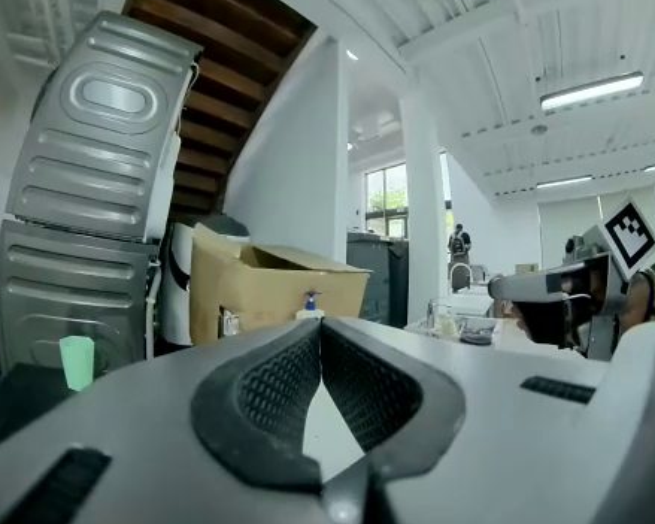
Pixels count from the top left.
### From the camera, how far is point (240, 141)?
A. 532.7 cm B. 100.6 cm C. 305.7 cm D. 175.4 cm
D.

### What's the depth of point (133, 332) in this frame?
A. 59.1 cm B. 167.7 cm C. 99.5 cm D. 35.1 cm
A.

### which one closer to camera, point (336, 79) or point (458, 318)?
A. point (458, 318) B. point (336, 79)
B.

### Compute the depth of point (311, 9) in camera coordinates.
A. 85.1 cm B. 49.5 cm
A.

